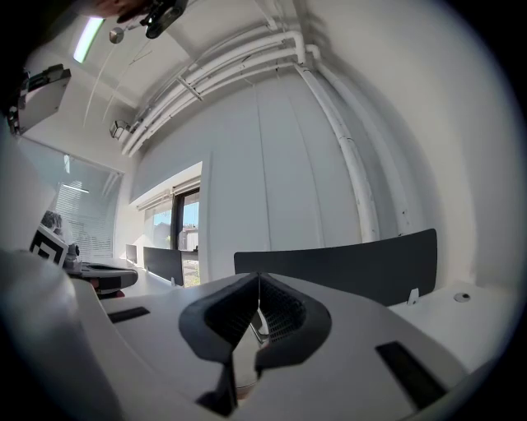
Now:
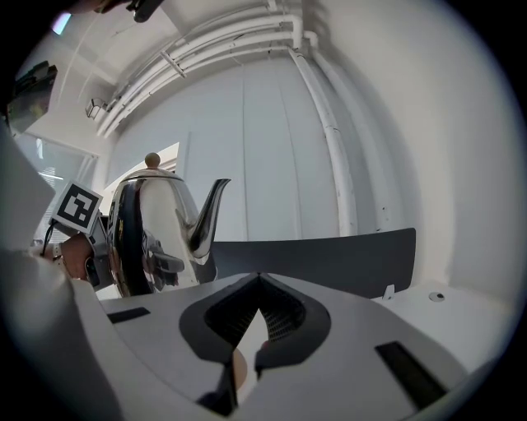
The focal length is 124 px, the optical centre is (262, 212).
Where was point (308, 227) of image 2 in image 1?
[330, 237]
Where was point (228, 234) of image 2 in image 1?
[252, 246]
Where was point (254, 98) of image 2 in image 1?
[268, 116]
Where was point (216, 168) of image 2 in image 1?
[238, 184]
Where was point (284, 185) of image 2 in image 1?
[304, 197]
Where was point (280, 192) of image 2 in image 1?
[301, 204]
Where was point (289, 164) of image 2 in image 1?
[307, 177]
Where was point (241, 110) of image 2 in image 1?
[258, 129]
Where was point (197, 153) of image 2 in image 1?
[219, 170]
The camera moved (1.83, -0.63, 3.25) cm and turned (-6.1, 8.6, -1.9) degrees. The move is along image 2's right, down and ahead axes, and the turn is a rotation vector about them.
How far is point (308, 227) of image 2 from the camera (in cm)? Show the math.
In image 1: (330, 237)
Lens distortion: small
Corrected for the turn = (330, 237) rotated by (6.1, -8.6, 1.9) degrees = (306, 224)
Disparity in y = 224 - 227 = -3 px, too small to triangulate
Depth by eye ~ 63.1 cm
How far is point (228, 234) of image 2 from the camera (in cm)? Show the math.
In image 1: (252, 246)
Lens distortion: small
Corrected for the turn = (252, 246) rotated by (6.1, -8.6, 1.9) degrees = (232, 232)
Disparity in x = 232 - 228 = 4 px, too small to triangulate
Depth by eye ~ 70.6 cm
